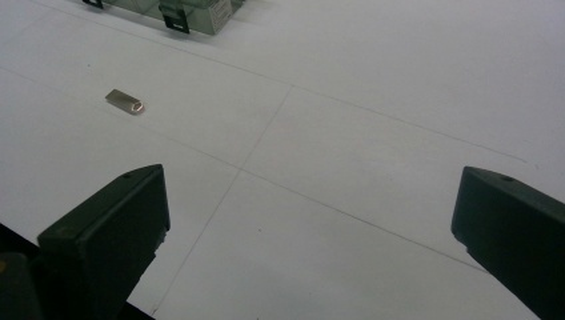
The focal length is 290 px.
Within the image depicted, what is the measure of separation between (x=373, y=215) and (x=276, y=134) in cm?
9.6

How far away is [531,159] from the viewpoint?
21.4 cm

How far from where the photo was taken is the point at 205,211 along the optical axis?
203 millimetres

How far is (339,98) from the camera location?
0.816 feet

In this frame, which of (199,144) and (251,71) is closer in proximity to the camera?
(199,144)

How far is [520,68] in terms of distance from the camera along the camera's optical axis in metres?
0.26

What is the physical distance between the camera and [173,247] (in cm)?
19.1

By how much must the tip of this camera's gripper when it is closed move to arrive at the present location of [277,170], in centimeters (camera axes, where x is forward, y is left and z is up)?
(10.4, 1.2, 0.1)

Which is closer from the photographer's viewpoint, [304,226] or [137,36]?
[304,226]

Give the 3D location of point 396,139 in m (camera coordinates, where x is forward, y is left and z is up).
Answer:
(0.226, -0.090, 0.017)

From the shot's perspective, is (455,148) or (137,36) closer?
(455,148)

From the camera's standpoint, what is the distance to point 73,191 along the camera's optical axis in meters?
0.21

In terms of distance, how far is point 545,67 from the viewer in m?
0.26

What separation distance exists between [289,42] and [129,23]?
0.18m

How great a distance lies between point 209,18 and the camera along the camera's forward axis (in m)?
0.27

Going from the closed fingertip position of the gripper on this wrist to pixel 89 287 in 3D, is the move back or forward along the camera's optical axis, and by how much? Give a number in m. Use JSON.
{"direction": "back", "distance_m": 0.055}

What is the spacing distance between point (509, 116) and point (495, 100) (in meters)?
0.02

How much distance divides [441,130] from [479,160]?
0.114 feet

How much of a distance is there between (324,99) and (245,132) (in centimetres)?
7.4

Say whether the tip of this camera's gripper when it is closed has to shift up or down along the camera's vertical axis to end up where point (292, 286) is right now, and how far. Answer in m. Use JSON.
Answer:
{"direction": "down", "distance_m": 0.068}

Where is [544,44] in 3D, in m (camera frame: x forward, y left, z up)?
(0.279, -0.255, 0.112)

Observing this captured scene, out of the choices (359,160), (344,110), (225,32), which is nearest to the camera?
(359,160)

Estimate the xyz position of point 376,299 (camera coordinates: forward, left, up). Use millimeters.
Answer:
(171, -57, -82)

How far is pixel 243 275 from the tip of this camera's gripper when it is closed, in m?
0.10

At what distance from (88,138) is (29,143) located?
0.05 m

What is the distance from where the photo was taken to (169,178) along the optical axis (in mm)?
217

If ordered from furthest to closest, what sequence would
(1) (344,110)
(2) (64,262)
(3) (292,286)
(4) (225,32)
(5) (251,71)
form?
(4) (225,32) > (5) (251,71) > (1) (344,110) > (3) (292,286) > (2) (64,262)
